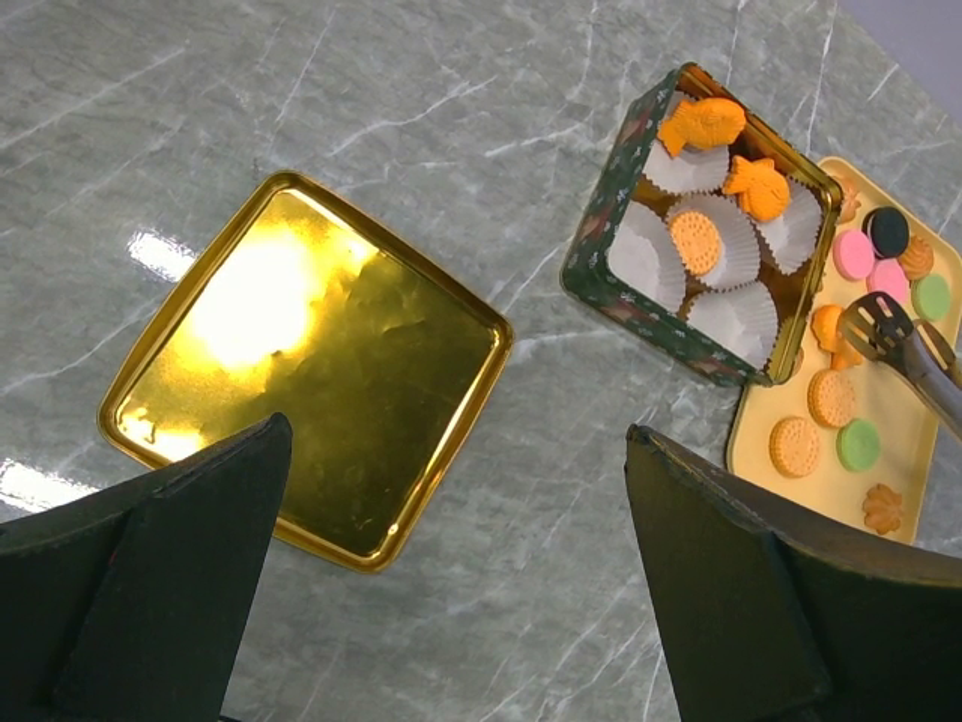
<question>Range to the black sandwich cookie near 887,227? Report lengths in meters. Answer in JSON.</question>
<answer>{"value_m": 0.520}</answer>
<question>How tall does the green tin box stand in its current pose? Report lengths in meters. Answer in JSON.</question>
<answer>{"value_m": 0.051}</answer>
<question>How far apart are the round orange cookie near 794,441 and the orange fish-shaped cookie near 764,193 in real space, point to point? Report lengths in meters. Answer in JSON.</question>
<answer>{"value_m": 0.194}</answer>
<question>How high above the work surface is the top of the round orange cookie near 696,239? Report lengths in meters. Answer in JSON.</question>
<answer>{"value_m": 0.018}</answer>
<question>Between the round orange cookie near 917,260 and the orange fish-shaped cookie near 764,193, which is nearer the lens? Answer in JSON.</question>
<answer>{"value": "orange fish-shaped cookie"}</answer>
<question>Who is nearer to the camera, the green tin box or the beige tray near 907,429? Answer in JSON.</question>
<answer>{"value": "green tin box"}</answer>
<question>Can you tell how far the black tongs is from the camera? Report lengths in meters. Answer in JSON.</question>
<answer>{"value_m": 0.467}</answer>
